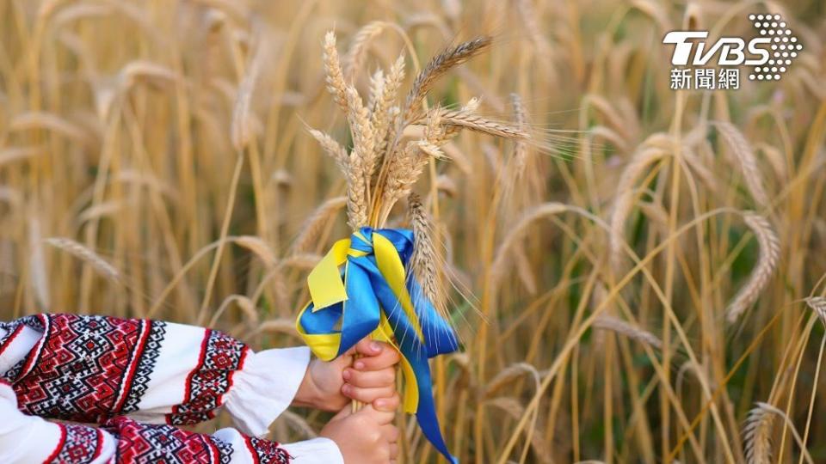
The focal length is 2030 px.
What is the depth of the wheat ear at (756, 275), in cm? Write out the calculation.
Endpoints: (751, 211), (733, 322)
Physical span: about 9.2 cm
Span in pixels = sqrt((751 - 733)^2 + (322 - 211)^2) = 112 px
Distance from the camera = focal length * physical span / span in pixels = 2030 * 9.2 / 112 = 166.8 cm
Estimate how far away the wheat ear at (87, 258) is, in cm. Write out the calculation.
Endpoints: (50, 237), (120, 277)
Physical span: about 7.0 cm
Span in pixels = sqrt((120 - 50)^2 + (277 - 237)^2) = 81 px
Distance from the camera = focal length * physical span / span in pixels = 2030 * 7.0 / 81 = 175.4 cm
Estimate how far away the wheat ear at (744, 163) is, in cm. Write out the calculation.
Endpoints: (721, 120), (766, 206)
Physical span: about 8.5 cm
Span in pixels = sqrt((766 - 721)^2 + (206 - 120)^2) = 97 px
Distance from the camera = focal length * physical span / span in pixels = 2030 * 8.5 / 97 = 177.9 cm
